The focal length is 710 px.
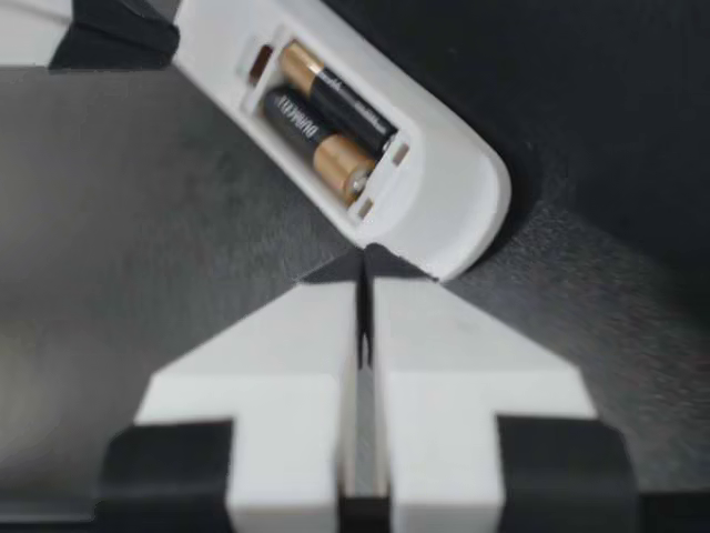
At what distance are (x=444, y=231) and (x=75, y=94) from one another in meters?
0.213

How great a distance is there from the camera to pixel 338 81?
0.211m

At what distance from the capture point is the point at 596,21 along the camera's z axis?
0.185m

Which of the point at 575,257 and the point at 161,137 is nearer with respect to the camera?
the point at 575,257

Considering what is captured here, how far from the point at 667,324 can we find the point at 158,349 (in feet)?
0.695

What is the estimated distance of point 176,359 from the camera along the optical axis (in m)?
0.305

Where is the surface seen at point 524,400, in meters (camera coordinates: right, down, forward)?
(0.016, 0.011, 0.065)

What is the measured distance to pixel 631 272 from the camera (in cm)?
18.7

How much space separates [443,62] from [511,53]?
0.073ft

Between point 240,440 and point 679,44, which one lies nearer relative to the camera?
point 240,440

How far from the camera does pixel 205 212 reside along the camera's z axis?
0.937ft

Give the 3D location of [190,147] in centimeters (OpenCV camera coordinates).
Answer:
(-6.6, -5.3, 28.7)

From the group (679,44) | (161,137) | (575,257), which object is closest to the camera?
(679,44)

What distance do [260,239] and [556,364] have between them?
20.8 cm

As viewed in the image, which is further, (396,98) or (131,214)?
(131,214)

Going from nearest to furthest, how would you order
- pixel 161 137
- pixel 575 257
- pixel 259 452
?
pixel 259 452
pixel 575 257
pixel 161 137

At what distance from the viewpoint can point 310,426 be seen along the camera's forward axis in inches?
2.46

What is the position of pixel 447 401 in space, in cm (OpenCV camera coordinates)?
(0.9, 1.1, 6.5)

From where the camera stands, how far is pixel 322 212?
249 millimetres

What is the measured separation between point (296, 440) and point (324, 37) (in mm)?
175

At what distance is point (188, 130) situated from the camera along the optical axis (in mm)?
287

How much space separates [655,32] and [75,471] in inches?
12.75

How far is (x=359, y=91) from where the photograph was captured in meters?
0.202
